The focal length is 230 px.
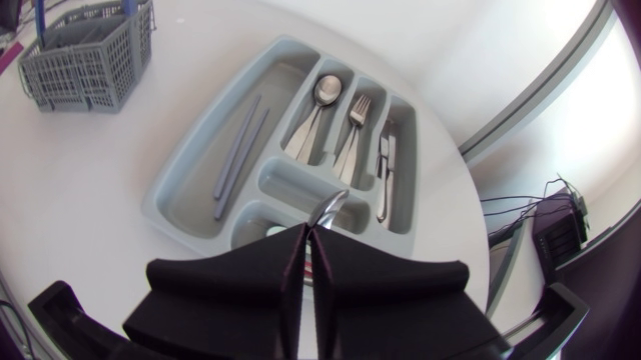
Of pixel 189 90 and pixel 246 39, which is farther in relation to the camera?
pixel 246 39

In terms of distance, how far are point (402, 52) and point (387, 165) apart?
44.0 centimetres

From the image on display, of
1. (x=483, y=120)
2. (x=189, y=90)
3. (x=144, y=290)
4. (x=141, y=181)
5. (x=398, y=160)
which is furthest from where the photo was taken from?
(x=483, y=120)

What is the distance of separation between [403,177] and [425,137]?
201 mm

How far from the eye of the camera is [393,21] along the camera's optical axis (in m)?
0.512

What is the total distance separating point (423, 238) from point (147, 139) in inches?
16.15

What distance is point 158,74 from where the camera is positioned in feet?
0.927

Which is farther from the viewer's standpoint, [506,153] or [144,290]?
[506,153]

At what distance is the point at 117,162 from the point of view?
0.200 meters

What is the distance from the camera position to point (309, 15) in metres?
0.565

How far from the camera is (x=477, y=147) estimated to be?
0.464 meters

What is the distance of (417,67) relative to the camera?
595 millimetres

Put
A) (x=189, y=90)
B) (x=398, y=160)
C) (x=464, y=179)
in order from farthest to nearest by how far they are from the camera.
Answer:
(x=464, y=179), (x=398, y=160), (x=189, y=90)

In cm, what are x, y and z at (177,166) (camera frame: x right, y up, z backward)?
(-13.4, 0.2, -20.1)

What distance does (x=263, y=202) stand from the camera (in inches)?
8.17

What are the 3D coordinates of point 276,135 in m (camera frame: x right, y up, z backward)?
(-0.037, 0.036, -0.243)

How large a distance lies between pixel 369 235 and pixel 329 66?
11.16 inches

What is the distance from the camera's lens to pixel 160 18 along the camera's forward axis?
359 mm

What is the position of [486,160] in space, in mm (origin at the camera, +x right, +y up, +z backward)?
(703, 33, -719)

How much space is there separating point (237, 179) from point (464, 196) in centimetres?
44.4

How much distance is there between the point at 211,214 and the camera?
219 mm

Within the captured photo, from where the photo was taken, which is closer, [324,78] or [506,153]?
[324,78]

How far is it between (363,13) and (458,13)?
278 mm
